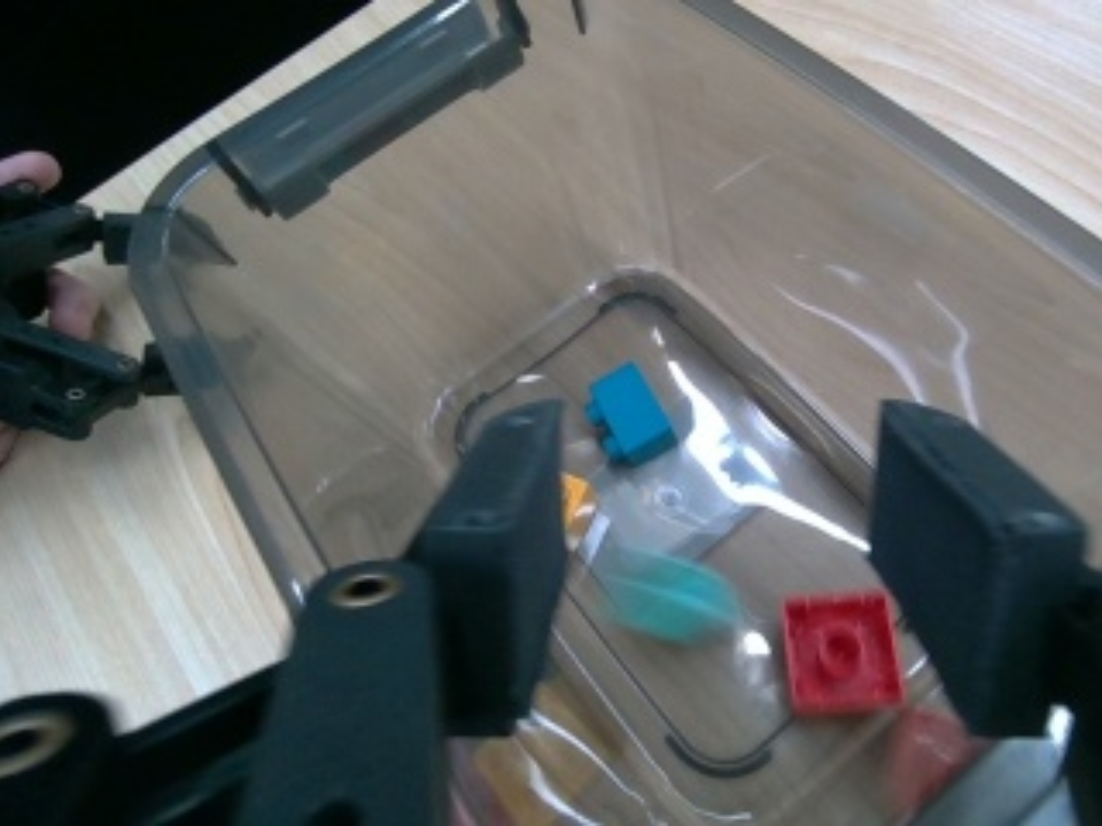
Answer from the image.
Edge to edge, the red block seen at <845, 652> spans 3.3 centimetres.
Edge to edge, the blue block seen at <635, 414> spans 2.5 centimetres.
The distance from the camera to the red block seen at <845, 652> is 22.4 centimetres.
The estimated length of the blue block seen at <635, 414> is 3.7 centimetres.
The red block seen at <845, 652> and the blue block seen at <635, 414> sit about 10.6 centimetres from each other.
